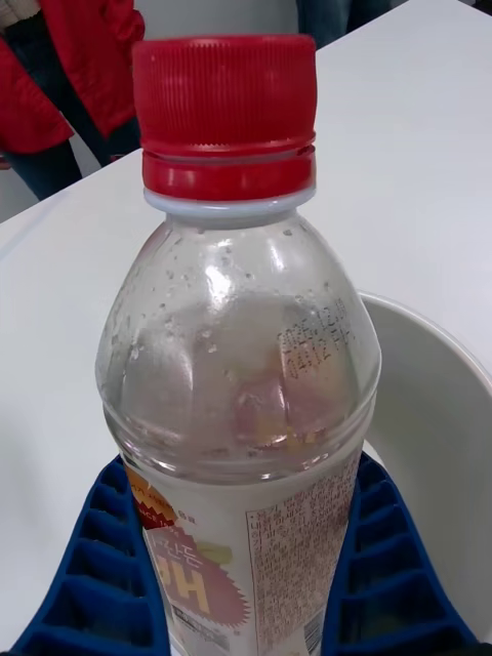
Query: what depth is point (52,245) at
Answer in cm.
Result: 61.1
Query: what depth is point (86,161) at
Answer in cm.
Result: 114.1
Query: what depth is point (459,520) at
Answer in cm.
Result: 23.7
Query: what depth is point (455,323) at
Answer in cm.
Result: 45.9
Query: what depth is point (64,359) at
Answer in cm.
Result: 52.0
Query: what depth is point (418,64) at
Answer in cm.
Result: 66.8
